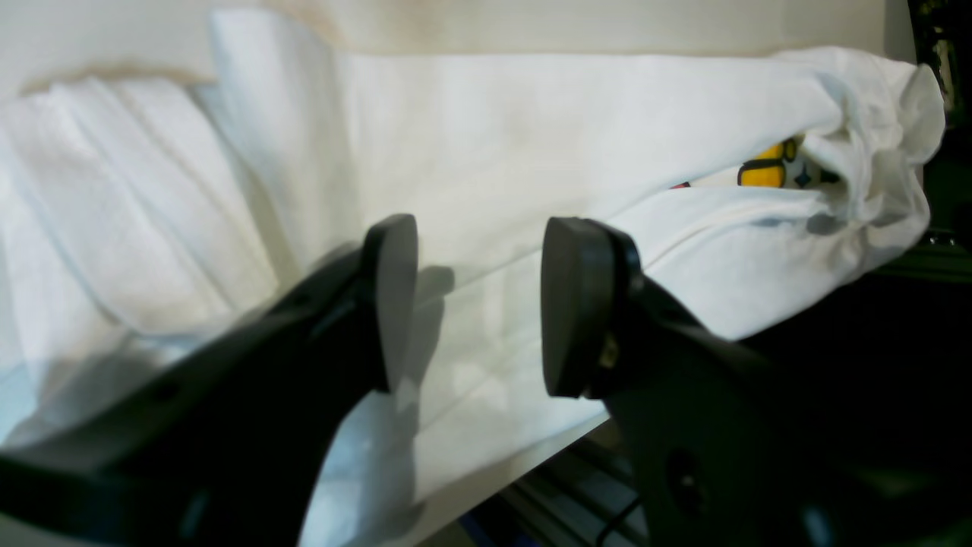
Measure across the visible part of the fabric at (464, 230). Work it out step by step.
Real span ≈ 18.8 cm
Edge pixels: (447, 485), (476, 56)
Apparent span = sqrt((476 - 447)^2 + (485 - 56)^2) = 430 px
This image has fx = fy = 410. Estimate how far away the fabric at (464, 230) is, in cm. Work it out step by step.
Distance = focal length * real span / apparent span = 410 * 18.8 / 430 = 17.9 cm
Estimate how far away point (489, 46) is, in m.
0.185
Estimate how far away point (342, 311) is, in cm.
8.3
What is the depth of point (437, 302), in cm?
18.1
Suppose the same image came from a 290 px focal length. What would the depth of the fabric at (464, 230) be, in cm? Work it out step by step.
Distance = focal length * real span / apparent span = 290 * 18.8 / 430 = 12.7 cm
